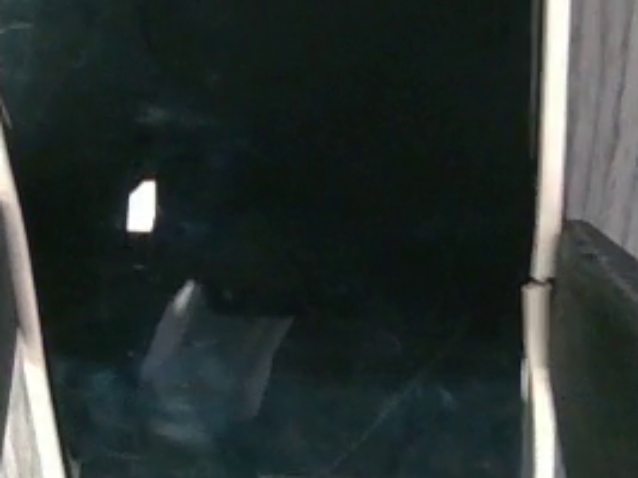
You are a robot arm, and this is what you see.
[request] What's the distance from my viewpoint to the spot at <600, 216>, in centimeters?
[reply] Around 15.0 centimetres
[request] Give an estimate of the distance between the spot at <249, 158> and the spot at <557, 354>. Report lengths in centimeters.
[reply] Around 4.8 centimetres
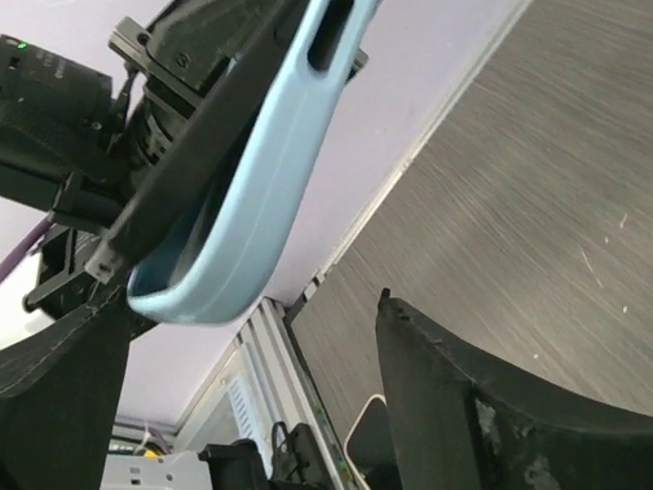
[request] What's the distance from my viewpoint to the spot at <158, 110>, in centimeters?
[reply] Around 22.5 centimetres
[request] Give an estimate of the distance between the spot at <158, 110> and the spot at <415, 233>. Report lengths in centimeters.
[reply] Around 41.2 centimetres
